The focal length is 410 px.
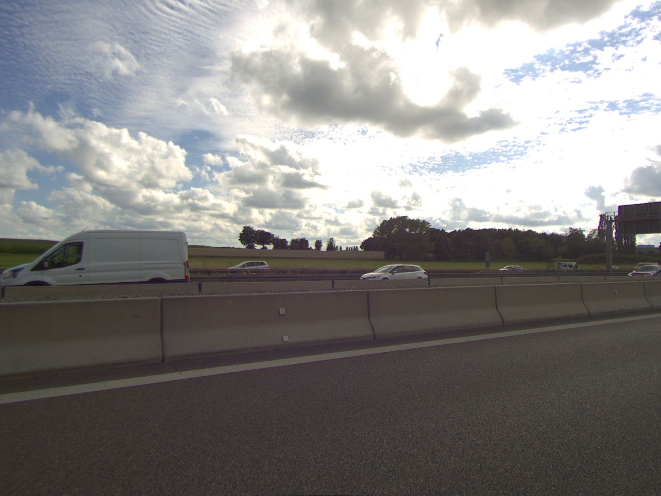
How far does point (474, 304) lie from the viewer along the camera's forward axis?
348 inches

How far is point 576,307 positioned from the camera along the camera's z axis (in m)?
10.6

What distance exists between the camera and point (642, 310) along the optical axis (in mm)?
11296

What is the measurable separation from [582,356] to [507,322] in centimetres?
279

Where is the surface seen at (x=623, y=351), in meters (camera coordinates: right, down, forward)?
(4.60, 1.56, 6.41)

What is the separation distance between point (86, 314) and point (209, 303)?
1535 millimetres

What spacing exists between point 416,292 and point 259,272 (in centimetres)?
2074

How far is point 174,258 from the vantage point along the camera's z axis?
548 inches

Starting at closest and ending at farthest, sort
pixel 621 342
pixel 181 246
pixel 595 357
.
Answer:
pixel 595 357
pixel 621 342
pixel 181 246

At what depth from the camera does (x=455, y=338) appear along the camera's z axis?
7.05 meters

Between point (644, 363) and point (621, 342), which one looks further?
point (621, 342)

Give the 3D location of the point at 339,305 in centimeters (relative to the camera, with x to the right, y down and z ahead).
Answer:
(15, 96, 708)

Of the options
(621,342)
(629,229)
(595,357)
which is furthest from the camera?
(629,229)

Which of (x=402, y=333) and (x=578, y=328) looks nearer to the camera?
(x=402, y=333)

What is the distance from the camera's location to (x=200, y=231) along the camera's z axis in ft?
47.5

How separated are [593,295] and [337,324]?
8.43 m

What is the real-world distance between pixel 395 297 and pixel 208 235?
29.5ft

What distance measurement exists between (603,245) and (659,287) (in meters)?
44.2

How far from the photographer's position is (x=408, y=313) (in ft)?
25.7

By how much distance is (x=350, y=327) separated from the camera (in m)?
6.99

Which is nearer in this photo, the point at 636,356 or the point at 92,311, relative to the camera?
the point at 92,311

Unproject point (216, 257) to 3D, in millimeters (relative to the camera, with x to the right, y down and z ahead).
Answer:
(-4125, 322, 14664)

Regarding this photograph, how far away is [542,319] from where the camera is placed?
367 inches
